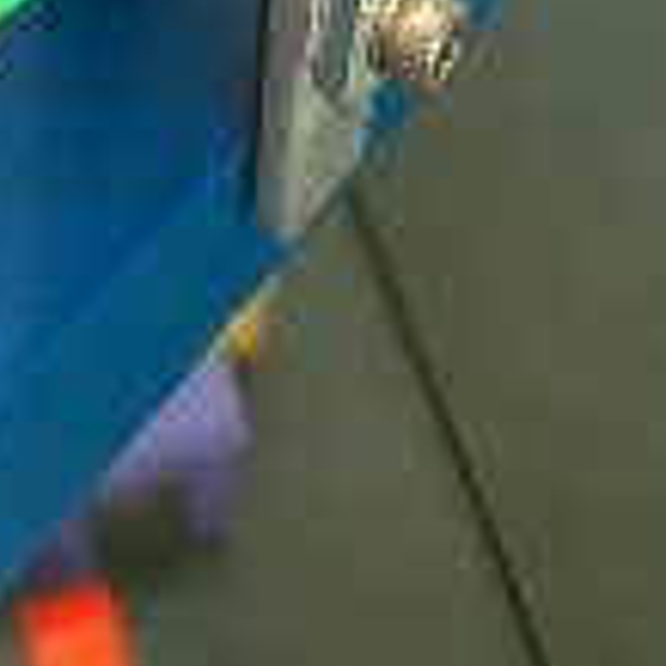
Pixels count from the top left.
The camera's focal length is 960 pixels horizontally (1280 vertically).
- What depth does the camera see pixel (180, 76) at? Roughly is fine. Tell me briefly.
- Looks like 14 cm.
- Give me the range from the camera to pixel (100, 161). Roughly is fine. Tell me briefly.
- 13 cm or so.
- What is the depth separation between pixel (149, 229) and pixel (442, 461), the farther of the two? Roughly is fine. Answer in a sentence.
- I'd say 34 cm.
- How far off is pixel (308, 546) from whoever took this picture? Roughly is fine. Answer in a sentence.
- It's about 43 cm away.
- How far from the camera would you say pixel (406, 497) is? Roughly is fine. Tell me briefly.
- Somewhere near 45 cm.
